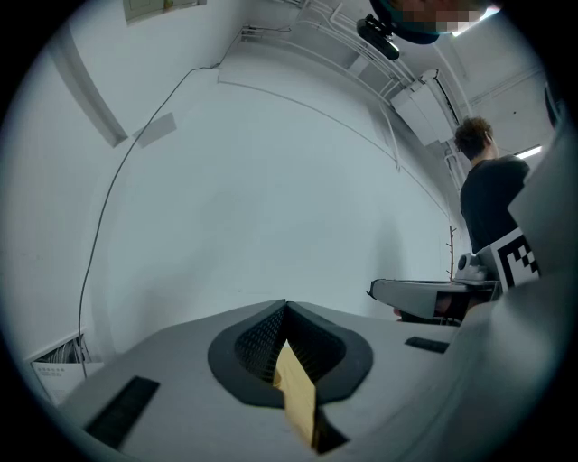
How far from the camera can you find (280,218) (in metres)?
0.560

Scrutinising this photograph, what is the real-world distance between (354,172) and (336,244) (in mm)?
491

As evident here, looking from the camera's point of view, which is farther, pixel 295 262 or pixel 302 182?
pixel 302 182

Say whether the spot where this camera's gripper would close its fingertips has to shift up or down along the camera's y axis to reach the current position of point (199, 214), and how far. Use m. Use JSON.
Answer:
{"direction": "up", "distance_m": 0.116}

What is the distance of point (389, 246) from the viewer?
0.806 meters

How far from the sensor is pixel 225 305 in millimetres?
438

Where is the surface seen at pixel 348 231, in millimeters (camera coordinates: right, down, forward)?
(312, 2, 681)

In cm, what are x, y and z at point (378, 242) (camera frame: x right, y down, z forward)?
(56.8, 7.1, 76.6)

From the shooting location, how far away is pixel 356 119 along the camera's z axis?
93.3 cm

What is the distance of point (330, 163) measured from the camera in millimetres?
713

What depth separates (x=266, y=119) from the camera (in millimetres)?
614

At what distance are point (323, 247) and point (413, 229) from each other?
3.438 ft

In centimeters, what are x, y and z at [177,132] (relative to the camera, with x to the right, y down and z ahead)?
(-51.4, -45.9, 44.2)

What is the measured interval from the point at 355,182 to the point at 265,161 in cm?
54.6

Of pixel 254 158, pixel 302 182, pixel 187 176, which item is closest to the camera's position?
pixel 187 176

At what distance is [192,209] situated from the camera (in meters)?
0.445

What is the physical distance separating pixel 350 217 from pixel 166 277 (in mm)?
876

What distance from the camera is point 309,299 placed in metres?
0.554

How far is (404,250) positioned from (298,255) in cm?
92.5

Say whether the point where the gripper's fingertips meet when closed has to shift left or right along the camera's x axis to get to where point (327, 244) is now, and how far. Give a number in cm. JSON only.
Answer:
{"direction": "right", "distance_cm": 17.4}

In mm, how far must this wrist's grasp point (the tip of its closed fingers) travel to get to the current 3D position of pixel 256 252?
420

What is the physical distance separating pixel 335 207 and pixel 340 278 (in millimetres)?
355

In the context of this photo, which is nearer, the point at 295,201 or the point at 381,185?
the point at 295,201

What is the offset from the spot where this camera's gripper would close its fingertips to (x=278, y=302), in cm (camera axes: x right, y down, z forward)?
(-1.6, 0.4, -0.8)

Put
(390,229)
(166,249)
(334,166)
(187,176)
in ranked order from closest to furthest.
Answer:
(166,249) → (187,176) → (334,166) → (390,229)

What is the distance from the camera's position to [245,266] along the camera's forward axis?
48.6 cm

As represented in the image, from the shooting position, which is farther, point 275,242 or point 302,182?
point 302,182
